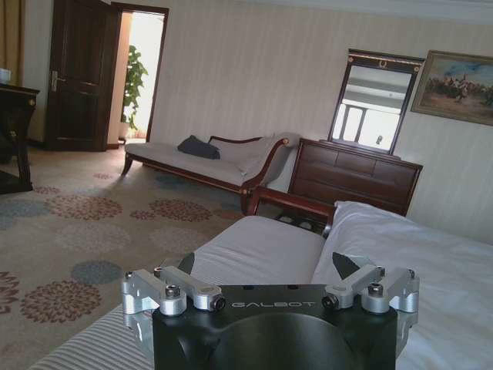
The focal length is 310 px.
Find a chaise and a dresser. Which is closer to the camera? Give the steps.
Chaise: pixel (208, 158), depth ≈ 345.3 cm
Dresser: pixel (354, 173), depth ≈ 285.1 cm
Depths: 285.1 < 345.3
Closer: dresser
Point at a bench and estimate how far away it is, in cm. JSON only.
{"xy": [255, 250], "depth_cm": 117.6}
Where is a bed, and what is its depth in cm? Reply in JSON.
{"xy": [431, 270], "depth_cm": 85.3}
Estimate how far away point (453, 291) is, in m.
0.751
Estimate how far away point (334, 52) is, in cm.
315.3
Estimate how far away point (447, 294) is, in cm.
73.1
